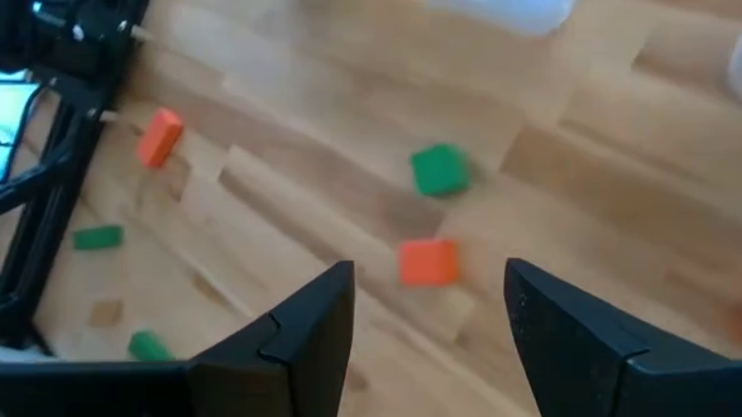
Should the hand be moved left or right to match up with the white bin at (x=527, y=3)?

right

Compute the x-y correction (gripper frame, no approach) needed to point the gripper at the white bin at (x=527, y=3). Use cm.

6.5 right / 8.2 up

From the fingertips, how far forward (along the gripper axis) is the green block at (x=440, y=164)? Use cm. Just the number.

17.2

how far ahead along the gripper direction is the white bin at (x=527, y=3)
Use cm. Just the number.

16.3

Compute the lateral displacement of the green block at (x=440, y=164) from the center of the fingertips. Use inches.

0.8 right

